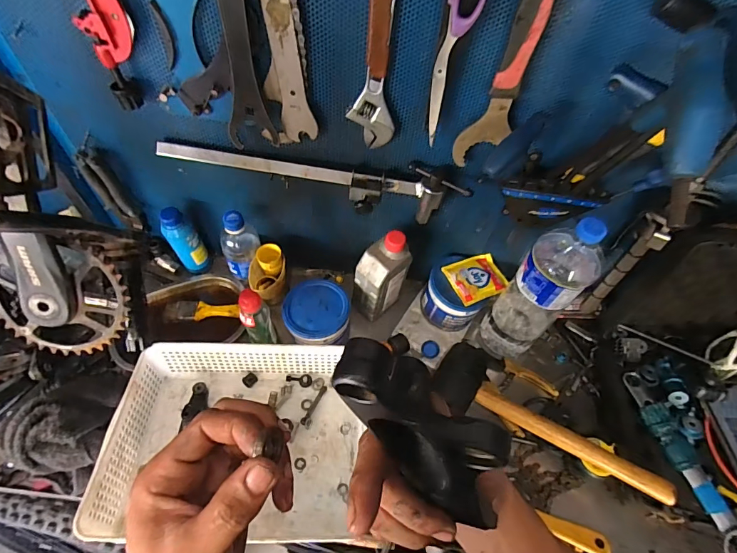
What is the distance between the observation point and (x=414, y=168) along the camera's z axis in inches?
21.69

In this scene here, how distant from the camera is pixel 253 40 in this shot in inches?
17.02

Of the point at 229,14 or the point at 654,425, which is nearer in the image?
the point at 229,14

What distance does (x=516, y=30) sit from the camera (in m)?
0.390

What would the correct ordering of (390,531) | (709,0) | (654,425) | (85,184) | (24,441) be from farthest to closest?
(85,184) > (654,425) > (24,441) > (709,0) > (390,531)

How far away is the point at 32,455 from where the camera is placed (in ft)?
1.588

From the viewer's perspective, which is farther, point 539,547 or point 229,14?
point 229,14

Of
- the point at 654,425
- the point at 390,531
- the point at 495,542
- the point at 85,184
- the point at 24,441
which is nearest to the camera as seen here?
the point at 390,531

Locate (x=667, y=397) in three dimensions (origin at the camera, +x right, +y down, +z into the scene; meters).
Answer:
(0.454, 0.183, 0.604)

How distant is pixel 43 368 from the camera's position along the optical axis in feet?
1.839

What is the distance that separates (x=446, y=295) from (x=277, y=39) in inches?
16.99

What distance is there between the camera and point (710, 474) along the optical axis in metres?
0.538

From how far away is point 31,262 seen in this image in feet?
1.225

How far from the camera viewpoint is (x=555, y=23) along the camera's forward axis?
404 millimetres

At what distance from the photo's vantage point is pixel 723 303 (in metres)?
0.606

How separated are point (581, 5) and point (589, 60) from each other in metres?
0.056

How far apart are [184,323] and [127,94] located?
358mm

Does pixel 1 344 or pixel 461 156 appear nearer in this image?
pixel 461 156

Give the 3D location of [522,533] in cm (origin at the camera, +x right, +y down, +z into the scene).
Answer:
(11.0, 18.4, 28.5)

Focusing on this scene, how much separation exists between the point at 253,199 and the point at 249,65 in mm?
255

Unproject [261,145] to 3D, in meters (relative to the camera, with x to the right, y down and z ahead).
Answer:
(-0.147, -0.179, 0.545)

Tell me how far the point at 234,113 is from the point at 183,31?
9.4 cm

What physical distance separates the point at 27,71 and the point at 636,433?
3.139 ft
